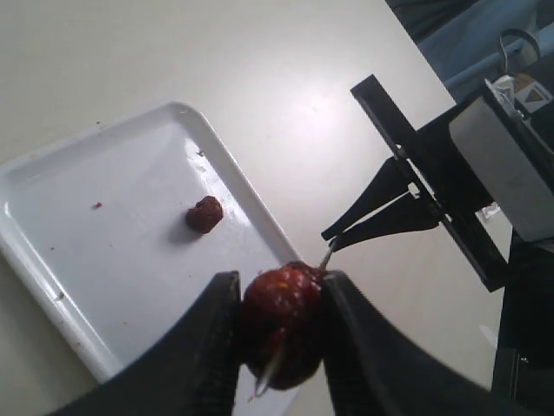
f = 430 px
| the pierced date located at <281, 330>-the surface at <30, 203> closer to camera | the pierced date located at <281, 330> |
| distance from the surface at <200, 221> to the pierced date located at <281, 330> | 24.6 cm |
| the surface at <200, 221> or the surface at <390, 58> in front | the surface at <200, 221> |
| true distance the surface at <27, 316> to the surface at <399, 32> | 74.6 cm |
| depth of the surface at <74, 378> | 26.7 cm |
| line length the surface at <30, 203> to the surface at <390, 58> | 61.1 cm |
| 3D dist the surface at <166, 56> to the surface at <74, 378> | 28.2 cm |
